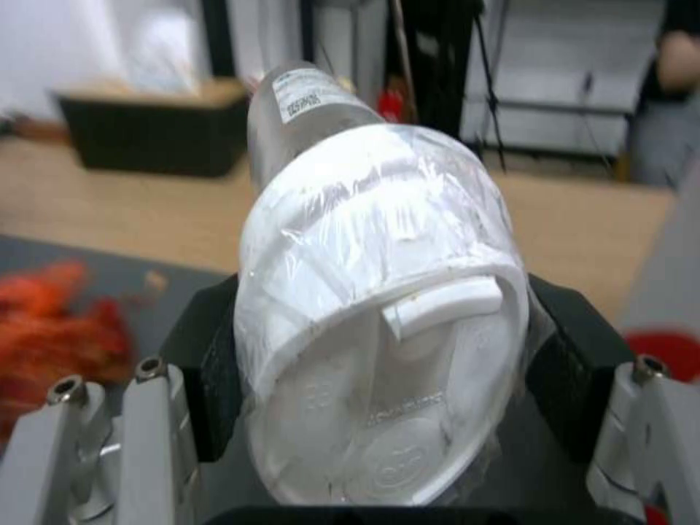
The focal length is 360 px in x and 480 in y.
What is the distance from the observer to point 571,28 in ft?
6.29

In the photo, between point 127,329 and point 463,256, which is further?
point 127,329

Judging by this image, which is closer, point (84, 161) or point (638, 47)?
point (84, 161)

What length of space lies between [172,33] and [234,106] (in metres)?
0.10

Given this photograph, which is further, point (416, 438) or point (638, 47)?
point (638, 47)

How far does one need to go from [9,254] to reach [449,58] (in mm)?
1808

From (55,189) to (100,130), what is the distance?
8.6 cm

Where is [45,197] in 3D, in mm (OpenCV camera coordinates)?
(-389, -61, 443)

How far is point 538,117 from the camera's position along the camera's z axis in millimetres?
2163

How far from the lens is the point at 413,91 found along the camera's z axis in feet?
7.60

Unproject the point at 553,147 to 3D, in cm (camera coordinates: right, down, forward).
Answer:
(126.8, -54.0, 221.4)

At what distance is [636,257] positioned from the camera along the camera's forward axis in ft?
1.18

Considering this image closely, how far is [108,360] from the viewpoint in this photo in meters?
0.25

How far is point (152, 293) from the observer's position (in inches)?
12.57

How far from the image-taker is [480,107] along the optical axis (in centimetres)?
214.8

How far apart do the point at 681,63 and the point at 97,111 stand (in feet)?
5.17

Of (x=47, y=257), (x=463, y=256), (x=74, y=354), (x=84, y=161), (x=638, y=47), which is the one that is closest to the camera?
(x=463, y=256)

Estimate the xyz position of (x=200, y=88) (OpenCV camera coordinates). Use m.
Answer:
(-0.204, -0.175, 0.473)

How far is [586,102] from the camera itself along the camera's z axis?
6.763ft

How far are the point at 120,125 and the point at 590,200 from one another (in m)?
0.59

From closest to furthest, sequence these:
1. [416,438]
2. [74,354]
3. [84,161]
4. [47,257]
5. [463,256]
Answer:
[463,256]
[416,438]
[74,354]
[47,257]
[84,161]

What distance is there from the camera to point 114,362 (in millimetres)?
256

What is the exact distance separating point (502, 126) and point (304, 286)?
2448mm
